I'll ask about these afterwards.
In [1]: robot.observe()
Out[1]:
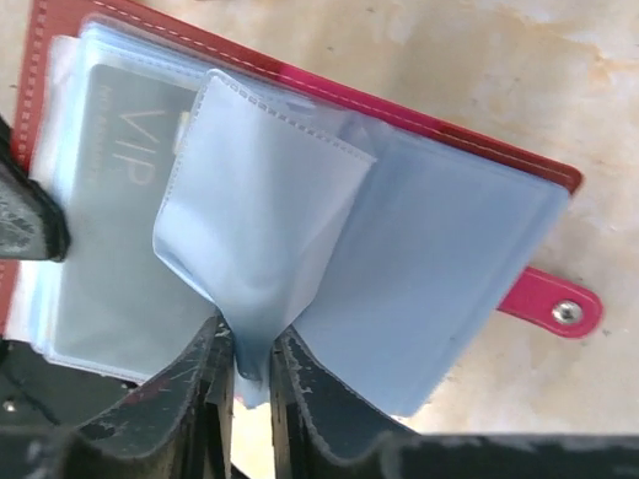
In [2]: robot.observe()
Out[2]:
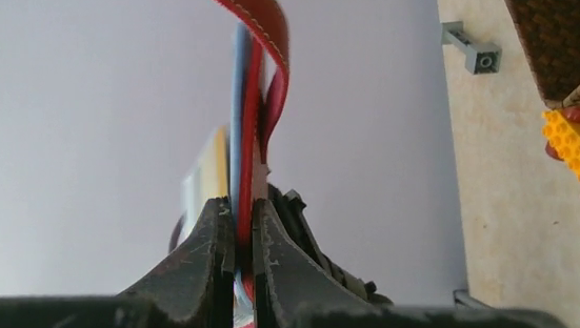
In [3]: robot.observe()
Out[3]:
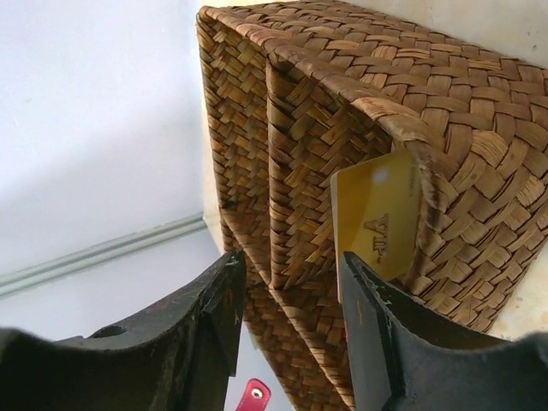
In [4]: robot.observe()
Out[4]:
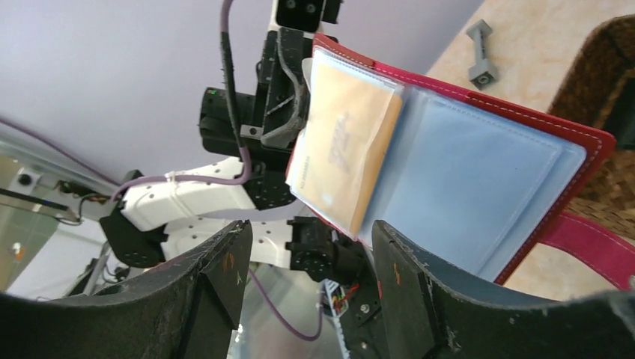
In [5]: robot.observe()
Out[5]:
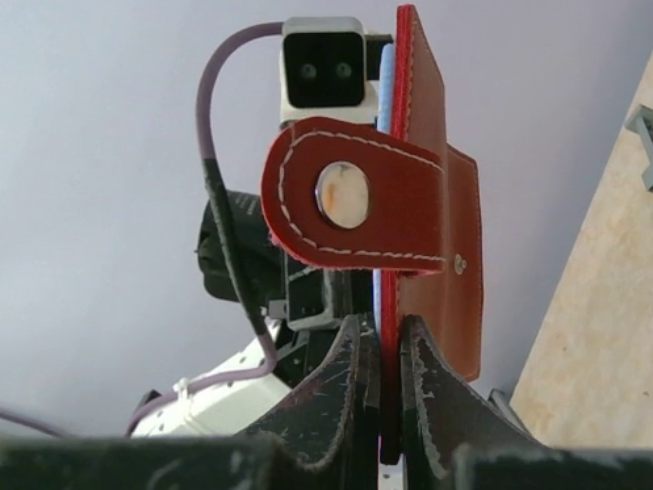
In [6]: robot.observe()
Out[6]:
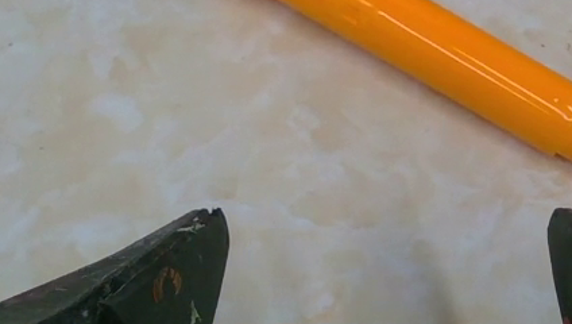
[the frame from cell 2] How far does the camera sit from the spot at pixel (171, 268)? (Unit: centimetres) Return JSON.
{"answer_cm": 8.8}
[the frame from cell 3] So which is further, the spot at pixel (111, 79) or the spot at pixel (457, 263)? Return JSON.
{"answer": "spot at pixel (111, 79)"}
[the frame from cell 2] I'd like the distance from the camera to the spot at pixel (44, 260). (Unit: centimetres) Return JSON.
{"answer_cm": 80.5}
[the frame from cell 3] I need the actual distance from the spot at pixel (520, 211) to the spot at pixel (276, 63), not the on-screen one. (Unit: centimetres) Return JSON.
{"answer_cm": 10.3}
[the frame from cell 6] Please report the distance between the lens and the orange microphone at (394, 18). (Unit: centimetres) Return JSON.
{"answer_cm": 24.2}
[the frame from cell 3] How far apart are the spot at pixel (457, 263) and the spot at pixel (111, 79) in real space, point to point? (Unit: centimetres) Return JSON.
{"answer_cm": 49.8}
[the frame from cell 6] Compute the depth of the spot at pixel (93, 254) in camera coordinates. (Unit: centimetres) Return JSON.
{"answer_cm": 23.5}
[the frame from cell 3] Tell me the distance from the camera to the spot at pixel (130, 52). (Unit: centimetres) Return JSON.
{"answer_cm": 47.4}
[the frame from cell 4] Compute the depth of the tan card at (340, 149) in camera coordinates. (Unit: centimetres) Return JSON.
{"answer_cm": 17.9}
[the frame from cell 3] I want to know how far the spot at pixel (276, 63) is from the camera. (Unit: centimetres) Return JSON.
{"answer_cm": 14.9}
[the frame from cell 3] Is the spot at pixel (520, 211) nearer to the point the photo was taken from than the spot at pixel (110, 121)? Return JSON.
{"answer": true}
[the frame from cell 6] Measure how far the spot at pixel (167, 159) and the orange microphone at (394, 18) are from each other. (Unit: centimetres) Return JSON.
{"answer_cm": 11.1}
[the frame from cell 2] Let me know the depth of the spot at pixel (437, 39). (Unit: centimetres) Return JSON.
{"answer_cm": 83.8}
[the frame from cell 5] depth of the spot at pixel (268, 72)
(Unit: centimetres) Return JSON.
{"answer_cm": 76.1}
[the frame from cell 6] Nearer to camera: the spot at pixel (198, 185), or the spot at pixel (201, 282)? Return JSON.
{"answer": "spot at pixel (201, 282)"}
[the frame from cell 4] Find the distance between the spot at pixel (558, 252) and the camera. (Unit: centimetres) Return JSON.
{"answer_cm": 33.8}
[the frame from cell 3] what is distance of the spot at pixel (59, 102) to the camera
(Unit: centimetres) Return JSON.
{"answer_cm": 48.9}
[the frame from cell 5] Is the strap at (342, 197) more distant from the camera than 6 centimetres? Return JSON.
{"answer": true}
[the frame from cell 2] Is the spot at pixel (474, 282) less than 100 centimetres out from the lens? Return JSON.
{"answer": true}
